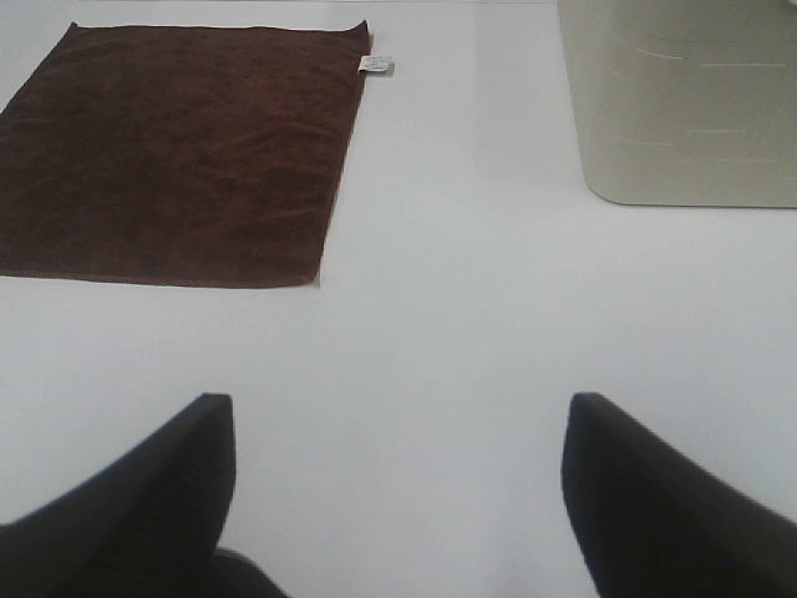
Centering the claw on the beige bin at (685, 100) means moving it 18 cm to the right and 4 cm up.
Along where the gripper points, the separation between its tips and the beige bin at (685, 100) is 29 cm.
